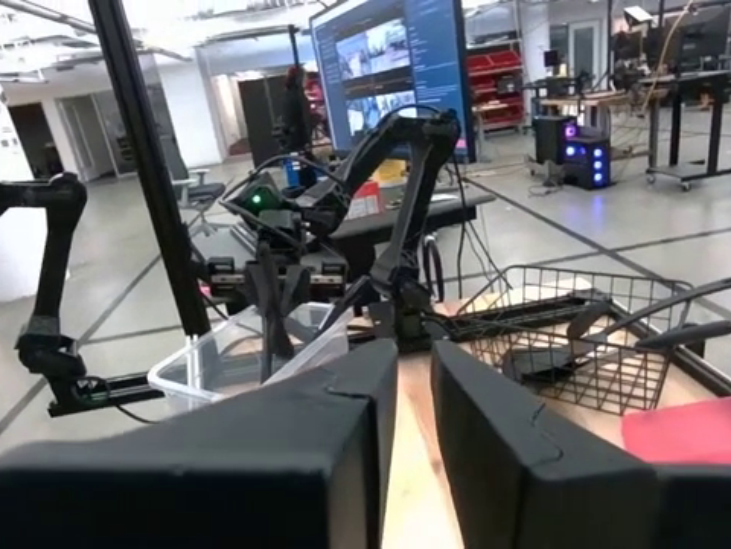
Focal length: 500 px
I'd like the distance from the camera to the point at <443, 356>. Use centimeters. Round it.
10 centimeters
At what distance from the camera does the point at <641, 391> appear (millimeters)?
695 millimeters
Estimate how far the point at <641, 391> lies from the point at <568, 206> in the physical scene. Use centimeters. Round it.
435 centimeters
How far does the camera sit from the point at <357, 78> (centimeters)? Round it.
137 centimeters
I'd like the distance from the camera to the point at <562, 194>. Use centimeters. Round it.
504 centimeters
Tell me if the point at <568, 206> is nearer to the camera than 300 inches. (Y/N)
Y
